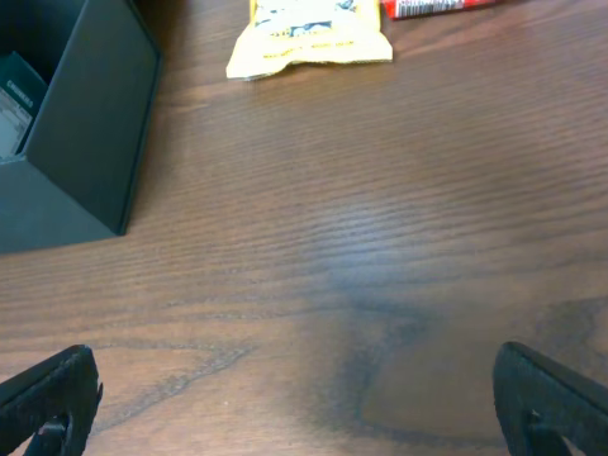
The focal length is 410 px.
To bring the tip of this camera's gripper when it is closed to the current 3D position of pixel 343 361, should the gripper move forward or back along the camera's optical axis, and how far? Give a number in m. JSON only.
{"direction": "forward", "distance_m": 0.090}

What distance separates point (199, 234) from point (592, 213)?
0.657 ft

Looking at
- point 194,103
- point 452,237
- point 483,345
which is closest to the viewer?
point 483,345

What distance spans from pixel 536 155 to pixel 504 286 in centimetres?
7.7

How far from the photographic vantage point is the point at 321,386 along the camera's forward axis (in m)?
0.182

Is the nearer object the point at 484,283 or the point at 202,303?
the point at 484,283

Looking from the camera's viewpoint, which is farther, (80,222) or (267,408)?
(80,222)

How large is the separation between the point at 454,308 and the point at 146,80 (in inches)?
10.59

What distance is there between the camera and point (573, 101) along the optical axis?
22.8cm

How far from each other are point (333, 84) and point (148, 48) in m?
0.157

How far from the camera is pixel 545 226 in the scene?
0.646 feet

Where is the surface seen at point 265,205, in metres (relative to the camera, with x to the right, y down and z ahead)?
(-0.022, -0.013, 0.238)

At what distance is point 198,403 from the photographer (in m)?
0.190

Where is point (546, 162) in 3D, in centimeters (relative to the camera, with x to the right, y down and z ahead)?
(12.4, -3.3, 21.3)

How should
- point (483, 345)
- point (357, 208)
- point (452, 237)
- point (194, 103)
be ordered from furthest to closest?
point (194, 103) → point (357, 208) → point (452, 237) → point (483, 345)

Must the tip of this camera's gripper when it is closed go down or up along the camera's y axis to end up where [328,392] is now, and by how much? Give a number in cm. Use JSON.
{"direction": "down", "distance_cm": 3.7}

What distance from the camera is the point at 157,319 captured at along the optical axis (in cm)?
21.6

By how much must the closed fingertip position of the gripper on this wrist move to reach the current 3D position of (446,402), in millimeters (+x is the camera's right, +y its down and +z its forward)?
(62, 36, 74)

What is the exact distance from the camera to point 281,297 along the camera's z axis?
0.207 m

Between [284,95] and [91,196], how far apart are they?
140 mm

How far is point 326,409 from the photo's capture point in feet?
0.579

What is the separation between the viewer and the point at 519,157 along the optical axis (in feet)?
0.715

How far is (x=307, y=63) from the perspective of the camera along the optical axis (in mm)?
293

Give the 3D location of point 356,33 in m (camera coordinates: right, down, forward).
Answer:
(0.034, -0.127, 0.269)

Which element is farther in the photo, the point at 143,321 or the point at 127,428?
the point at 143,321

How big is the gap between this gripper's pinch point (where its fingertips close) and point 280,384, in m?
0.098

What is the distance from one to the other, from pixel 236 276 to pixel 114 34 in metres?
0.191
